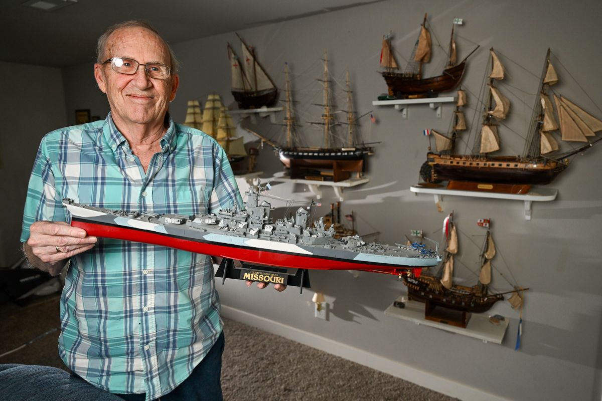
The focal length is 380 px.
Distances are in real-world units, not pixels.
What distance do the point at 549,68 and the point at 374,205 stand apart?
1634mm

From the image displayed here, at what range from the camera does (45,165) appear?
155 cm

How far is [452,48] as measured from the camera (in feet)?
9.14

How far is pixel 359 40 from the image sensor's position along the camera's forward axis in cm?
323

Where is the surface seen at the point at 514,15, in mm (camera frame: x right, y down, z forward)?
(1476, -1276, 2615)

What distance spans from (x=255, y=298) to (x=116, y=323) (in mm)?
2956

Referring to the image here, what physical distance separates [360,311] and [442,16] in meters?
2.69

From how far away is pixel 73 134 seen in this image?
1625mm

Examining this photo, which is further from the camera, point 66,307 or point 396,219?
point 396,219

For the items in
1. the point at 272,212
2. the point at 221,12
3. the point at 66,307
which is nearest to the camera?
the point at 66,307

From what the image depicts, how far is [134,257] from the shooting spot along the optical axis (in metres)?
1.66

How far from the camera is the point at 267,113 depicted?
3.89m

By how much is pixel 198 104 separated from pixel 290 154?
140 centimetres

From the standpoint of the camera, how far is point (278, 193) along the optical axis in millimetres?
4082

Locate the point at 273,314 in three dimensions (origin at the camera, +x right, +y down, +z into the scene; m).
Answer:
(-0.32, 1.32, 4.39)

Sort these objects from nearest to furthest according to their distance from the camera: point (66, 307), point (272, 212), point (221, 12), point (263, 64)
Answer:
point (66, 307), point (272, 212), point (221, 12), point (263, 64)

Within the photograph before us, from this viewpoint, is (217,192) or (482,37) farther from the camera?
(482,37)

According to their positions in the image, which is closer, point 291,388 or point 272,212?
point 272,212

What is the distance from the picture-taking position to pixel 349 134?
3410 mm

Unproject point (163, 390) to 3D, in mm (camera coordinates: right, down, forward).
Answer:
(-594, 822, 1641)

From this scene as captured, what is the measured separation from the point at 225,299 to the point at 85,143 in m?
3.47

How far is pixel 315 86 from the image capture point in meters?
3.55

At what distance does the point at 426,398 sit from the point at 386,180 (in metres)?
1.96
